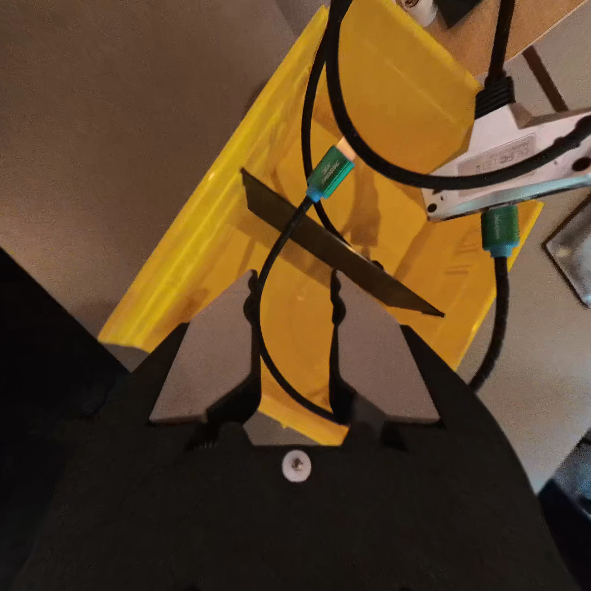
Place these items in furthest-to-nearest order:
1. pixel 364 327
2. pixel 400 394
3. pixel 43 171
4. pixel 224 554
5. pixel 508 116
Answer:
pixel 43 171 > pixel 508 116 > pixel 364 327 > pixel 400 394 > pixel 224 554

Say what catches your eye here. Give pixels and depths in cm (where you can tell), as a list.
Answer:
- grey metal plate [572,255]: 32.3 cm
- loose green plug [331,172]: 14.7 cm
- silver switch [492,159]: 14.3 cm
- black divider [319,243]: 21.7 cm
- black HDMI cable [271,255]
- black plug [494,96]: 14.3 cm

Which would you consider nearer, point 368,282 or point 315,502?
point 315,502

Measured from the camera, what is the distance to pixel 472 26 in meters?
0.183

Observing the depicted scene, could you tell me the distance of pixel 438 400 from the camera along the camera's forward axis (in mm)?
67

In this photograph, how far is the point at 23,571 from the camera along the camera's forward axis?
0.132 ft

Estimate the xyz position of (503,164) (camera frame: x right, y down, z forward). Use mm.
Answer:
(116, -73, 139)

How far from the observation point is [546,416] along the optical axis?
32.9cm

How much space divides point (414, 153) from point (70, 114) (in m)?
0.312

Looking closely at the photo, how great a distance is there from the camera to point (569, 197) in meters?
0.330

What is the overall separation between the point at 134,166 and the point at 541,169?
0.300 metres

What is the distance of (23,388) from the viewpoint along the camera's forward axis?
1.015 feet

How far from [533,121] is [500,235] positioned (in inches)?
2.42

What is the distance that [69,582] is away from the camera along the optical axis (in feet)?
0.120

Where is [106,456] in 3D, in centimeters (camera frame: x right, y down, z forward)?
(-4.2, 3.5, 5.4)

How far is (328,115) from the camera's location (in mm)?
242

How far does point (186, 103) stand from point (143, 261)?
15.7cm

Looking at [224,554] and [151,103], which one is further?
[151,103]
